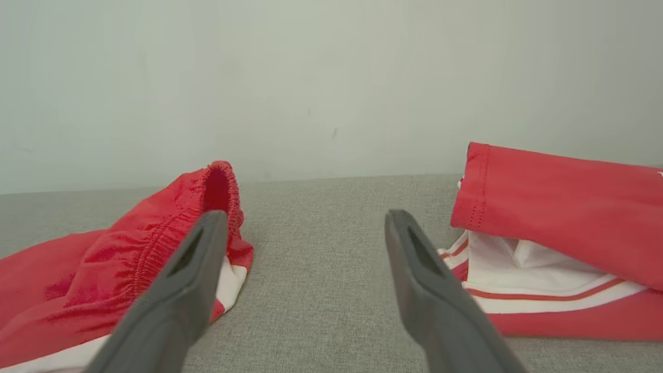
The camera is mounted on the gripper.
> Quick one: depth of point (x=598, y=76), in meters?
0.460
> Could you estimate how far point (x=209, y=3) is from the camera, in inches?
19.0
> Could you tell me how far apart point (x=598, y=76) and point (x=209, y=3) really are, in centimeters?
47.1
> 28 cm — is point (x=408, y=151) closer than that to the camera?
nope
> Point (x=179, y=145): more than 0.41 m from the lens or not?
yep
